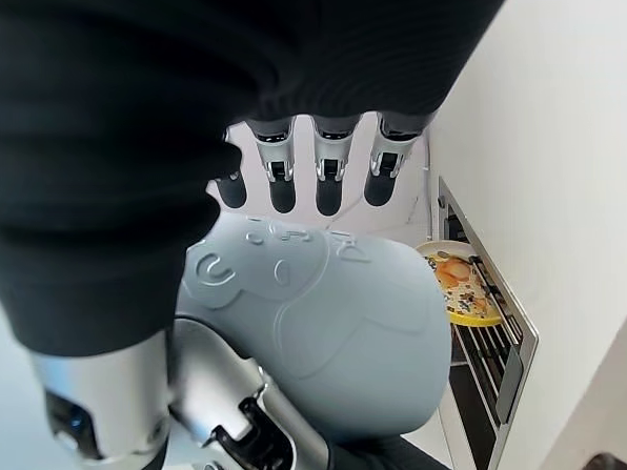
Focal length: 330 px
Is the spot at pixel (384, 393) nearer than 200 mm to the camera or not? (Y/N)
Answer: Y
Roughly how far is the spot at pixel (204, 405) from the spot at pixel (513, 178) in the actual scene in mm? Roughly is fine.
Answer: 440 mm
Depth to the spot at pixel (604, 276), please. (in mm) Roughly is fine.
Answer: 277 mm
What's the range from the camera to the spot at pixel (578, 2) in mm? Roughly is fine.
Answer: 266 mm
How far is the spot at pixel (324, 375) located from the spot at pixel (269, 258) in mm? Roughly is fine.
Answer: 49 mm
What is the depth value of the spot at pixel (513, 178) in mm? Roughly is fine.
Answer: 418 mm
